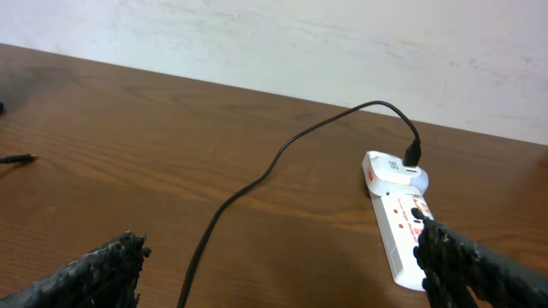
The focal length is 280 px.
**Question:** Is the separation between the white adapter and the tool tip below 60 cm?
**Answer:** yes

